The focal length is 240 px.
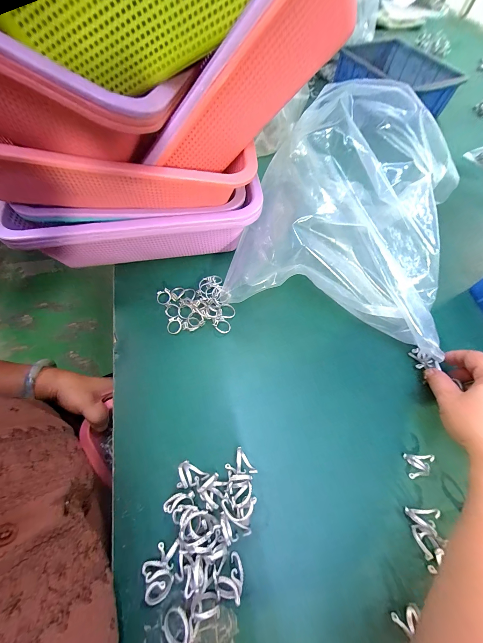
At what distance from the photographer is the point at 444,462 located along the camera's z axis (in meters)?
0.242

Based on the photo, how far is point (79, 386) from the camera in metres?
0.330

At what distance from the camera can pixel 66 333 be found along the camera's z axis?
3.555 ft

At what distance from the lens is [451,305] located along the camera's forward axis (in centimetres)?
33.3

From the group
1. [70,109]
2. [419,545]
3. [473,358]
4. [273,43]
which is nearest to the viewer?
[70,109]

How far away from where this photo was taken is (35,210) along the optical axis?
0.837 ft

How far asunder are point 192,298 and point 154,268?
83 mm

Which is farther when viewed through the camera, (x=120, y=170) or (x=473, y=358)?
(x=473, y=358)

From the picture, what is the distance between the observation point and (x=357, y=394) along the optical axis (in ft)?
0.892

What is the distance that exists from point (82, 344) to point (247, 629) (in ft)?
3.782

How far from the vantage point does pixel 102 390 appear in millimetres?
340

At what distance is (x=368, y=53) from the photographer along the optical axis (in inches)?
23.40

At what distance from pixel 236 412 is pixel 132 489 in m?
0.122

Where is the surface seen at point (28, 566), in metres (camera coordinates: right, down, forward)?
(-0.139, 0.160, 0.154)

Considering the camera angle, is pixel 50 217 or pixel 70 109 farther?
pixel 50 217

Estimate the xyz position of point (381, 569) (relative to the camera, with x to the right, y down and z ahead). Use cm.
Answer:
(12.3, 21.8, 20.8)

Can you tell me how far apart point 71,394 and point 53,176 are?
257mm

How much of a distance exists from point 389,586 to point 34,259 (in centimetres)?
161.1

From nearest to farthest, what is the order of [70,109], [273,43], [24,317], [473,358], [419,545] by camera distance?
[70,109], [273,43], [419,545], [473,358], [24,317]

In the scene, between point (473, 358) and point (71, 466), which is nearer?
point (71, 466)

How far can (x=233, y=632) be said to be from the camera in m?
0.187

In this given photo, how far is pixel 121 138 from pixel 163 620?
14.83 inches

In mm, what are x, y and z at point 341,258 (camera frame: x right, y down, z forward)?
(105, -66, 248)
